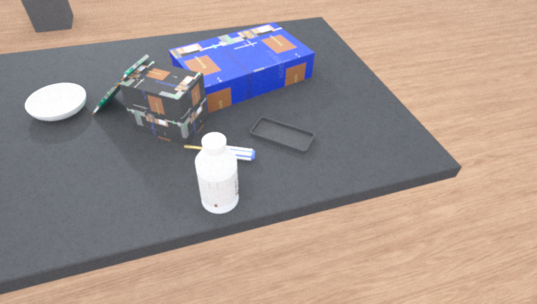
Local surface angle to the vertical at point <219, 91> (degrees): 0
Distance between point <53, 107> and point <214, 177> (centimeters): 40.7
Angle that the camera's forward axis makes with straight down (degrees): 45
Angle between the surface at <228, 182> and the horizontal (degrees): 90
